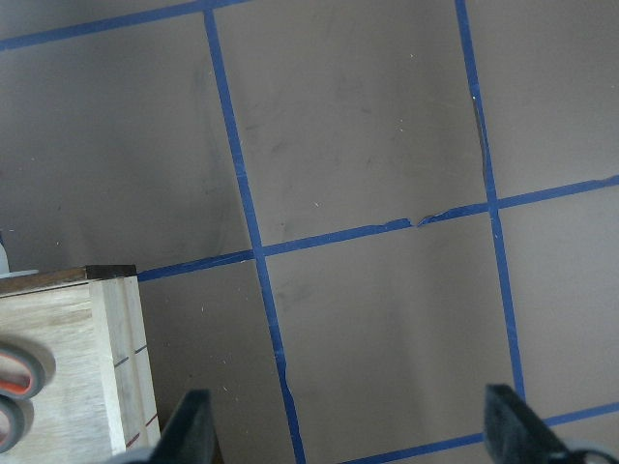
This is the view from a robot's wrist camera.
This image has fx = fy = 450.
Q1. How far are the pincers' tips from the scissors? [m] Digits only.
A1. 0.285

